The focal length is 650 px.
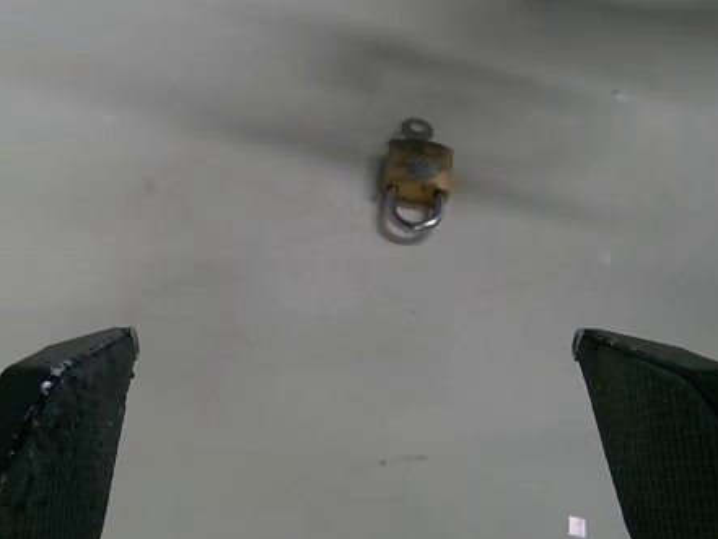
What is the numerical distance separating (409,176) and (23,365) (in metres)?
0.165

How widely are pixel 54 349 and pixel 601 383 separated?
0.258 ft

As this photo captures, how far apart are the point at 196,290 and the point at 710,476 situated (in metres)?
0.150

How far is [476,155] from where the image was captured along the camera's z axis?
24.6cm

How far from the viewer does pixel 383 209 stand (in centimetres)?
22.4

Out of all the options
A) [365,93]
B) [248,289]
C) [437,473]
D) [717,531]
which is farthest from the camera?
[365,93]

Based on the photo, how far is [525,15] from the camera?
1.034ft

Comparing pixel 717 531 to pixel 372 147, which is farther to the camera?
pixel 372 147

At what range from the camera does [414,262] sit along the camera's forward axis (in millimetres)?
210

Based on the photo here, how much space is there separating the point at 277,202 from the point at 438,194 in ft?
0.179

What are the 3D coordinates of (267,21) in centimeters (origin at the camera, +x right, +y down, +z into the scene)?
(-4.1, -11.1, 28.9)

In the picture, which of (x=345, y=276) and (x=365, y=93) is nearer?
(x=345, y=276)

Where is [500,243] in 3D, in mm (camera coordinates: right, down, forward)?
(47, -8, 220)

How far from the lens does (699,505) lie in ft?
0.243

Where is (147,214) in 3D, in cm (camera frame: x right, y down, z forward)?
(-7.1, -1.8, 21.0)

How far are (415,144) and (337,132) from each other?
3.1 centimetres

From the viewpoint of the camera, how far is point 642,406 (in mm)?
87

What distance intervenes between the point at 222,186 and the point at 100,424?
0.493 feet

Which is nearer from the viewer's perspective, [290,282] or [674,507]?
[674,507]

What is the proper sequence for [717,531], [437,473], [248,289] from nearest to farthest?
[717,531], [437,473], [248,289]

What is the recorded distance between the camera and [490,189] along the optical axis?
23.5 cm

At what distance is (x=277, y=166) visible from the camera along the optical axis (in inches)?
9.10

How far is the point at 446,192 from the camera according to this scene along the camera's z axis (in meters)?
0.222
